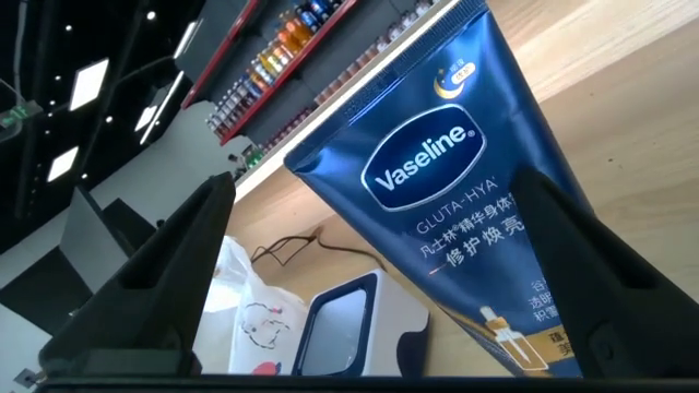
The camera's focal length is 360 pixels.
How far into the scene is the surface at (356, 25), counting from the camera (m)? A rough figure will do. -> 2.1 m
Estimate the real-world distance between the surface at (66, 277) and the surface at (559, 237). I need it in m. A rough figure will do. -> 4.6 m
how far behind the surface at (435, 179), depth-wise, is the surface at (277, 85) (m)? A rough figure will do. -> 2.1 m
